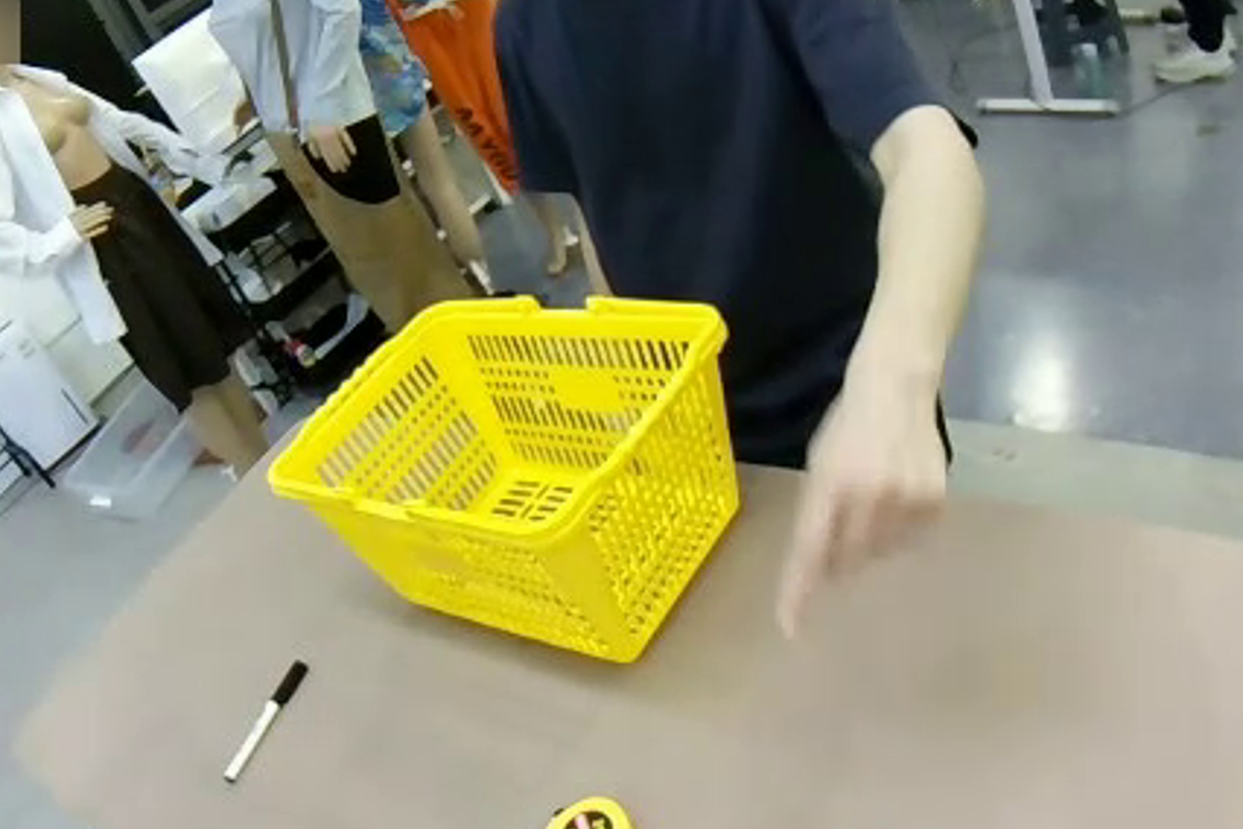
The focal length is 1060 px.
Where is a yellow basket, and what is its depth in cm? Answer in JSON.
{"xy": [523, 462], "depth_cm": 106.0}
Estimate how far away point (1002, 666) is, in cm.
68.8
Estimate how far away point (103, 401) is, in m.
4.03
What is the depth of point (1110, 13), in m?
3.18
